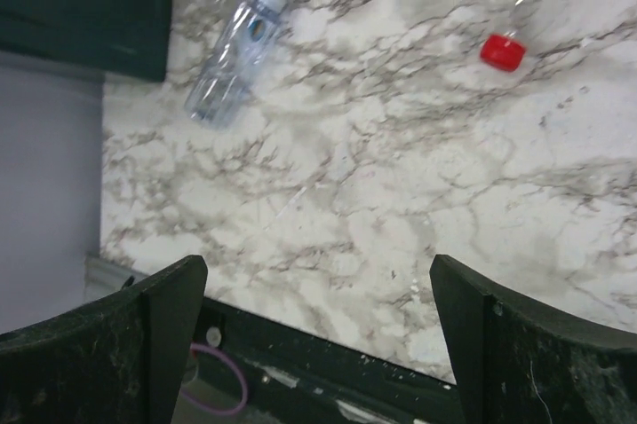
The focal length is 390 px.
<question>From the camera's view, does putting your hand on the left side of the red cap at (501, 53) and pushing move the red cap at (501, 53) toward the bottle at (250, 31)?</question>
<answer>No.</answer>
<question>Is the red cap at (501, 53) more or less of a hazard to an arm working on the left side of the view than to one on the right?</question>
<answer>Less.</answer>
